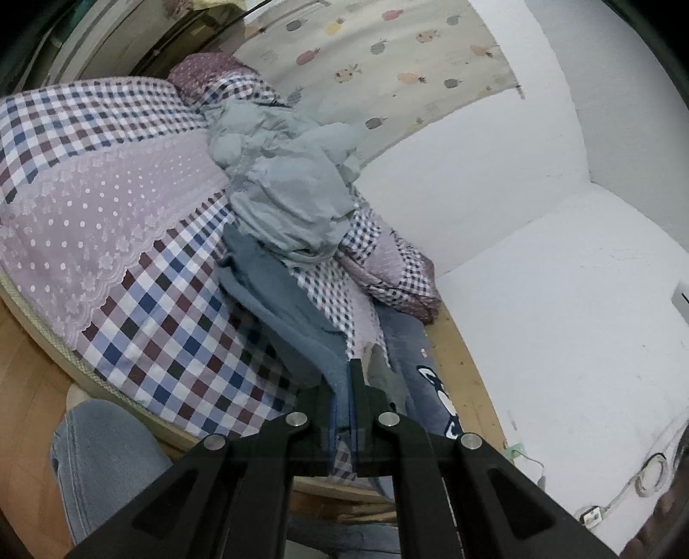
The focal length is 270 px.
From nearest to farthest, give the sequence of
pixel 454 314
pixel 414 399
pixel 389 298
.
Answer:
pixel 414 399 < pixel 389 298 < pixel 454 314

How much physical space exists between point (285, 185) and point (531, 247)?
1801mm

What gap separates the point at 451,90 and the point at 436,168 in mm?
552

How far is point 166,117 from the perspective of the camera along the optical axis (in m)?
0.513

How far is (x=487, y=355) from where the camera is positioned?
132.6 centimetres

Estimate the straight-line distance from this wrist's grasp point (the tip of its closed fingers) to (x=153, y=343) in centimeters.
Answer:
33.0

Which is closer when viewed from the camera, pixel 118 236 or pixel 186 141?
pixel 118 236

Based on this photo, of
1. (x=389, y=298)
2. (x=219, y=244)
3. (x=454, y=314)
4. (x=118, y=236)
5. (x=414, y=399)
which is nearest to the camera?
(x=118, y=236)

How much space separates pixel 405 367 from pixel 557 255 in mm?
1386

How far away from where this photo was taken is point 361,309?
4.199 feet

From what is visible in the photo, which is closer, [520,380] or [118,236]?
[118,236]

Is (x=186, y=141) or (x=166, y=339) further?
(x=186, y=141)

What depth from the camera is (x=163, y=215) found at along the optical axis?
385 millimetres

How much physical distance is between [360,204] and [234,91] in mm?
808

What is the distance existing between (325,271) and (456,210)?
116.0 centimetres

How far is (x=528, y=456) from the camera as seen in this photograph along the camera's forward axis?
0.835m

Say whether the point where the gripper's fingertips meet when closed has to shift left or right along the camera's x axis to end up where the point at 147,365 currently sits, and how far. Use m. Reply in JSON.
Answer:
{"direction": "left", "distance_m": 0.278}

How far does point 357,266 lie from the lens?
1.290 m

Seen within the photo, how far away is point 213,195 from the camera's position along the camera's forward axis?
61.0 centimetres

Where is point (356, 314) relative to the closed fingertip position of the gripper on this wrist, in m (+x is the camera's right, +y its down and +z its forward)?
(0.077, 0.035, 1.028)

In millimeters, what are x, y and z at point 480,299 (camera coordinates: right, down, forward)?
(952, 8, 1602)

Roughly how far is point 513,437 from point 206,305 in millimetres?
1371

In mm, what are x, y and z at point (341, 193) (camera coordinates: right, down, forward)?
(9, -369, 879)

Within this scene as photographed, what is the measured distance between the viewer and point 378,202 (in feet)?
5.237

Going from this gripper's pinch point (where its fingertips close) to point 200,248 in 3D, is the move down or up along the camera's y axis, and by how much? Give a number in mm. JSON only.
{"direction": "up", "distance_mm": 129}

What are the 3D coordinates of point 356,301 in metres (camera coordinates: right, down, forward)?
(0.084, 0.014, 1.264)

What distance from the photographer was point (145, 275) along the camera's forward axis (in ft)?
1.048
